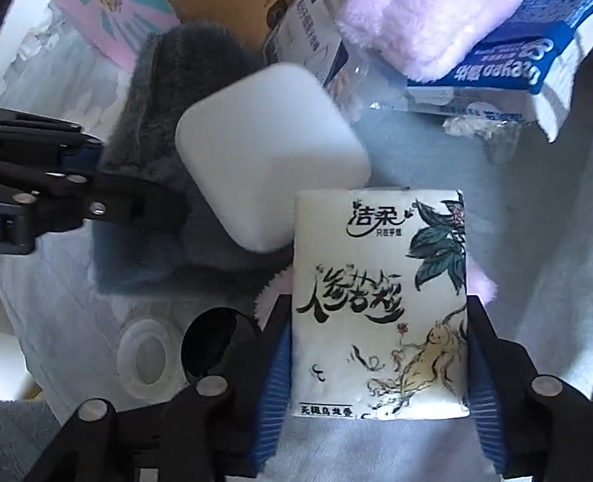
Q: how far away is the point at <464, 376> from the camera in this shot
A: ~9.4 centimeters.
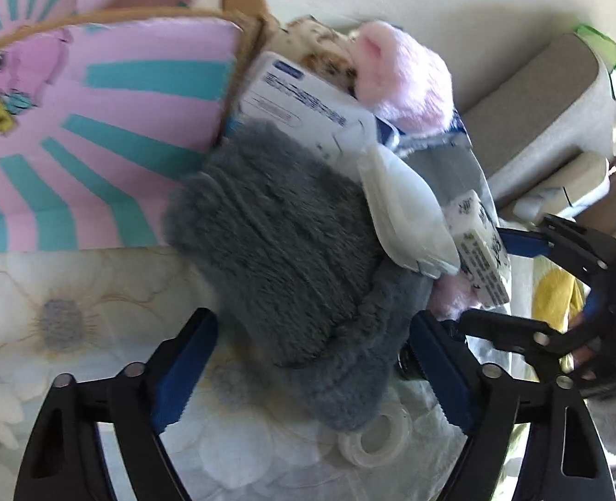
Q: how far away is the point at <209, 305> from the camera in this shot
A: ~12.8 centimeters.
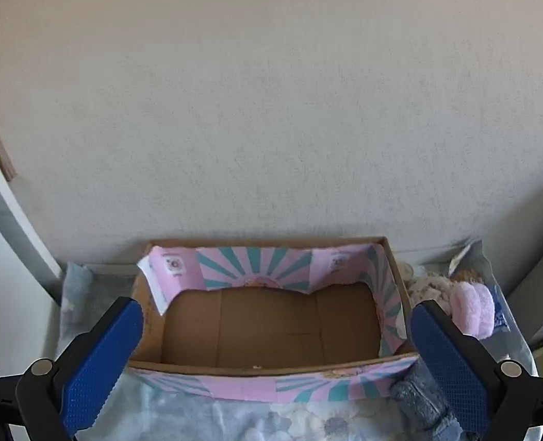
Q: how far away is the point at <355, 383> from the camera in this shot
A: ~30.8 centimeters.
